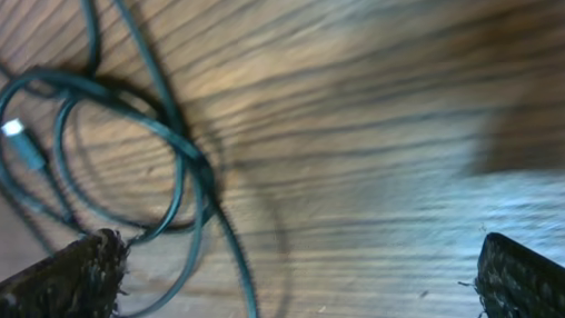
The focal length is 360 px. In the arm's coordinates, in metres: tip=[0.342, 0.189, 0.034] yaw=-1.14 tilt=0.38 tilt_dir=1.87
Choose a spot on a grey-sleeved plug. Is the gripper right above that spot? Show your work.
Grey-sleeved plug: at (26, 147)
Going straight down, the gripper lands at: (349, 172)
Offset right in the picture ≈ -0.186 m
Offset up in the picture ≈ -0.024 m (measured in the arm's xy plane; from this camera angle, the point appears above the landing spot)
Picture right, in the arm's axes = (cos(yaw), sin(yaw)) = (cos(-1.14), sin(-1.14)) = (0.418, -0.909)
Picture up, in the arm's axes = (-sin(yaw), cos(yaw)) = (0.909, 0.418)
Move = offset right * picture right + offset up * picture up = -0.186 * (0.418, -0.909) + (-0.024) * (0.909, 0.418) = (-0.100, 0.159) m
New position = tip + move = (0.342, 0.189) + (-0.100, 0.159) = (0.242, 0.348) m
Distance to move = sqrt((-0.100)^2 + 0.159^2) = 0.188 m
Lined up (within 0.02 m)? 0.188 >= 0.02, so no
